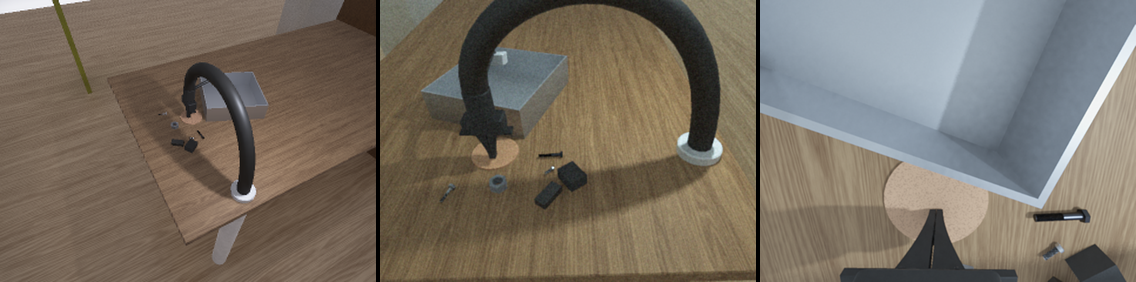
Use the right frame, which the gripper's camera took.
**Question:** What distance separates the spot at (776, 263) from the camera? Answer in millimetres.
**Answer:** around 202 millimetres

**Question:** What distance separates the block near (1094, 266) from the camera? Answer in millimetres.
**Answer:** around 180 millimetres

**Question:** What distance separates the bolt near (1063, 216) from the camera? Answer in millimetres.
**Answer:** around 177 millimetres

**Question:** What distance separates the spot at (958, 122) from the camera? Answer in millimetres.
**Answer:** around 159 millimetres

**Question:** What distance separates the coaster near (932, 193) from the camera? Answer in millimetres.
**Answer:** around 176 millimetres

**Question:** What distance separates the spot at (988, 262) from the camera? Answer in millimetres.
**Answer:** around 202 millimetres

